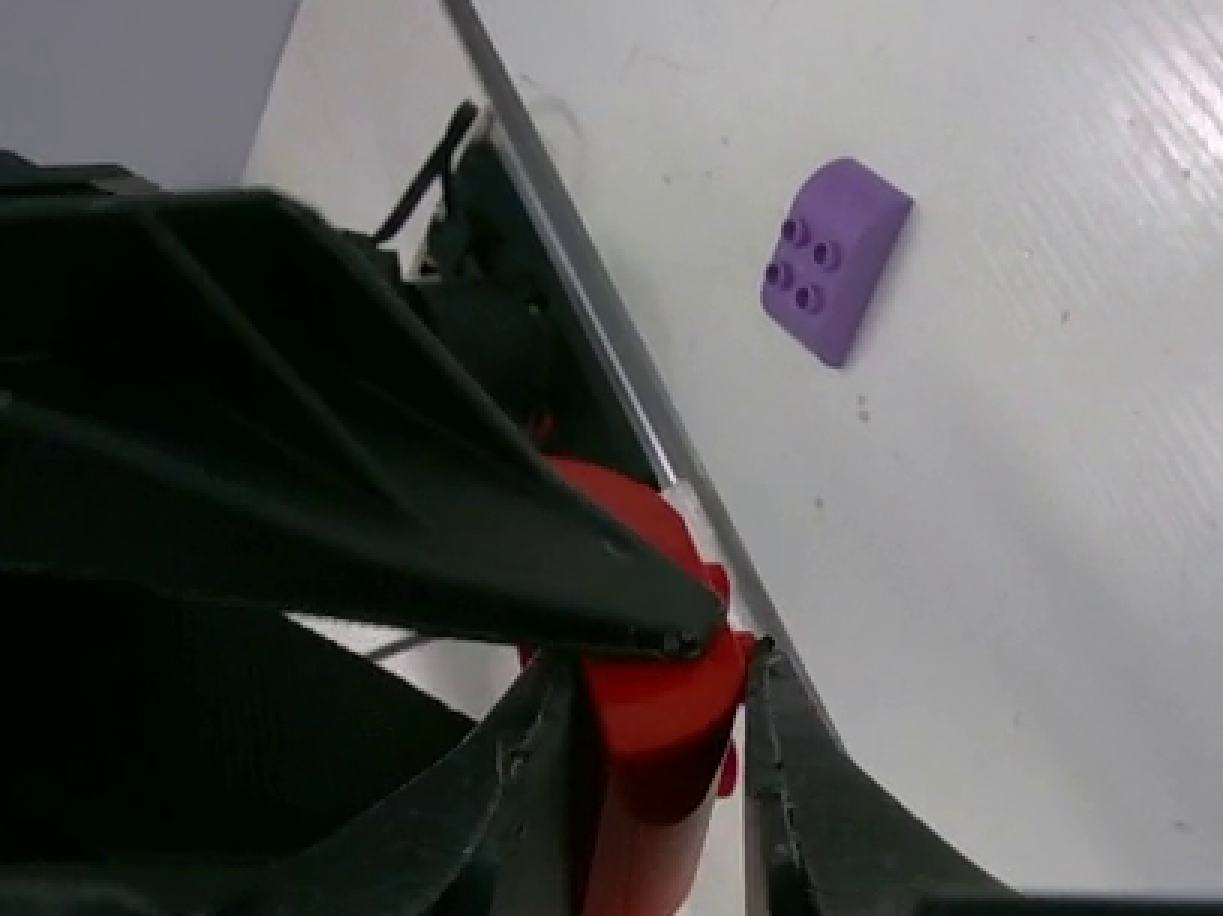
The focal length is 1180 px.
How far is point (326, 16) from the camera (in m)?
0.66
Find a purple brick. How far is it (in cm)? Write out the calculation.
Position in the image: (842, 229)
Edges: (796, 334), (867, 168)
Size in pixels = √((867 − 796)² + (334 − 168)²) = 181 px
Real size ≈ 5.8 cm
Depth = focal length × real size / size in pixels = 1180 × 5.8 / 181 = 37.8 cm
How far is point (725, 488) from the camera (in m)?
0.47
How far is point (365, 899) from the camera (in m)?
0.07
